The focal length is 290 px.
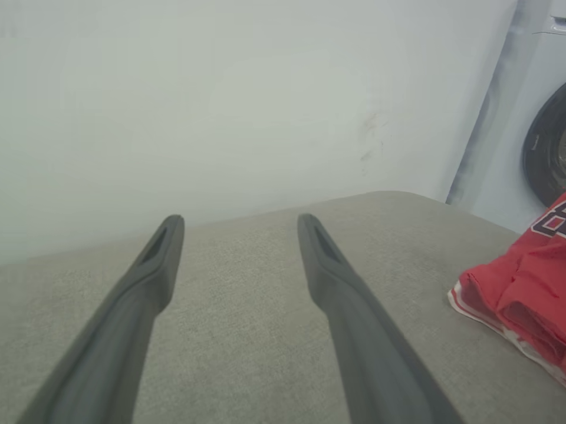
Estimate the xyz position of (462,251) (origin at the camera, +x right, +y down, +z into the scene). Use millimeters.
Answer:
(244, 53, 419)

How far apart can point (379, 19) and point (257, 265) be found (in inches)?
25.23

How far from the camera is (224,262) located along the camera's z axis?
0.33 metres

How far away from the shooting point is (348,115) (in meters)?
0.72

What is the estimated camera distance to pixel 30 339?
0.21 m

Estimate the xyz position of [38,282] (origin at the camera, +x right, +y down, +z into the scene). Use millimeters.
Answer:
(-250, 74, 271)

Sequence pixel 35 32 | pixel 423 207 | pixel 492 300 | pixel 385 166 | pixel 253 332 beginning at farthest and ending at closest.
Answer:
pixel 385 166
pixel 423 207
pixel 35 32
pixel 492 300
pixel 253 332

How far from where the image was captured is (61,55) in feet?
1.22

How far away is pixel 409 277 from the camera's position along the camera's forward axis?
1.121 ft

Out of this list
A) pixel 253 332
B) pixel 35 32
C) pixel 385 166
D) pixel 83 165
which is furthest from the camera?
pixel 385 166

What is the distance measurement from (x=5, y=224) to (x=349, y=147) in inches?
28.95

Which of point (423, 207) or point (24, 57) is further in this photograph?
point (423, 207)

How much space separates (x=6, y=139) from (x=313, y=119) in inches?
22.31

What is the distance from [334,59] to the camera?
24.83 inches

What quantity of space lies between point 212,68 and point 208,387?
489 mm

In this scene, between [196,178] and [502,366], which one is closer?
[502,366]

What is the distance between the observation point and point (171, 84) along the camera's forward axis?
470mm

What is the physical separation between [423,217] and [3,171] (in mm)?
668

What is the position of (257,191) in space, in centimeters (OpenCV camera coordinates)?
(-5.6, -4.9, 65.9)

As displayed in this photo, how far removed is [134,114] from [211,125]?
0.453 ft

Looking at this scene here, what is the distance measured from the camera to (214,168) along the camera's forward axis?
0.58 m

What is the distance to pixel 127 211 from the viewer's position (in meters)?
0.51
